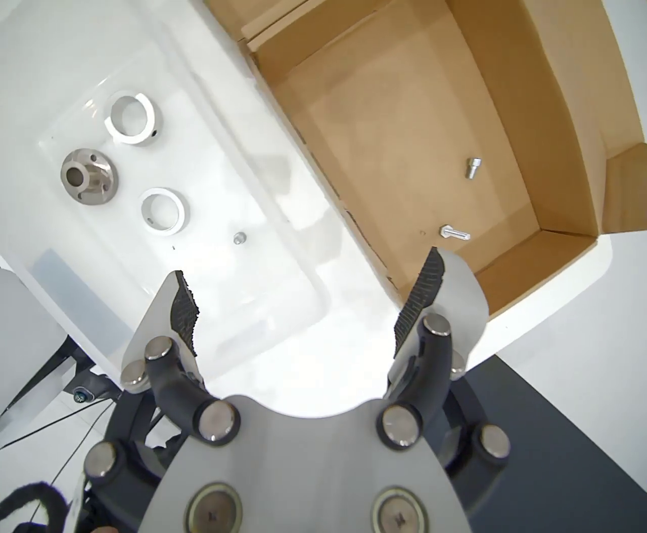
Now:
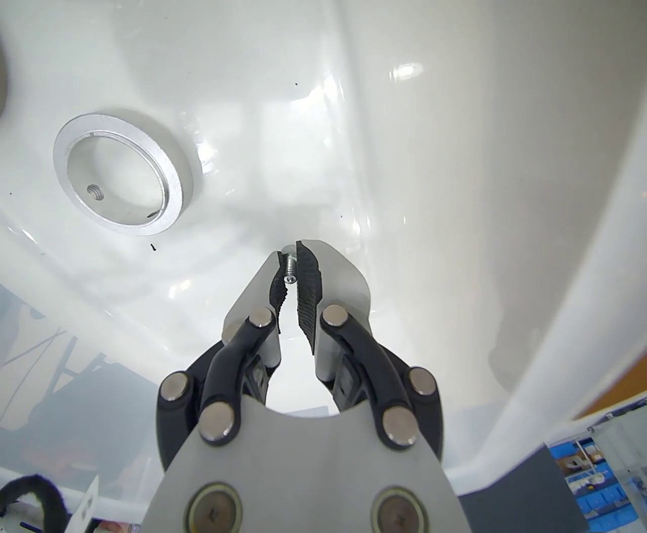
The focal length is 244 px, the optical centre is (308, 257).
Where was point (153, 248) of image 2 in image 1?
[173, 248]
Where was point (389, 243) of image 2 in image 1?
[287, 223]
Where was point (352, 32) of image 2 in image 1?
[238, 144]
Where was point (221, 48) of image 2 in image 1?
[196, 159]
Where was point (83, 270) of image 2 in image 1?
[140, 268]
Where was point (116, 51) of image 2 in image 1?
[161, 166]
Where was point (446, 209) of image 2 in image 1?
[306, 199]
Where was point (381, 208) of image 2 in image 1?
[274, 206]
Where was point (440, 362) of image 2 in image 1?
[375, 317]
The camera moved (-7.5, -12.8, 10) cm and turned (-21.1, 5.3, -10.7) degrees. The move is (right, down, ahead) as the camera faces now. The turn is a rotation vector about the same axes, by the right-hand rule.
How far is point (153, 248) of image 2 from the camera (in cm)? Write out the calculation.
Match in image 1: (173, 248)
Lens distortion: small
Corrected for the turn = (173, 248) rotated by (21.1, -5.3, 10.7) degrees = (138, 116)
Shift in y = 116 - 248 = -132 px
Pixels from centre = 116 - 257 = -141 px
Depth = (focal length * move down - pixels from centre * move ahead) / shift = (244 * (-12.8) - (-141) * 10) / (-132) = (-3123.2 - (-1410)) / (-132) = -1713.2 / (-132) = 13.0 cm
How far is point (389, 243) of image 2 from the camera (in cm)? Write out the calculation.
Match in image 1: (287, 223)
Lens distortion: small
Corrected for the turn = (287, 223) rotated by (21.1, -5.3, 10.7) degrees = (276, 115)
Shift in y = 115 - 243 = -128 px
Pixels from centre = 115 - 257 = -142 px
Depth = (focal length * move down - pixels from centre * move ahead) / shift = (244 * (-12.8) - (-142) * 10) / (-128) = (-3123.2 - (-1420)) / (-128) = -1703.2 / (-128) = 13.3 cm
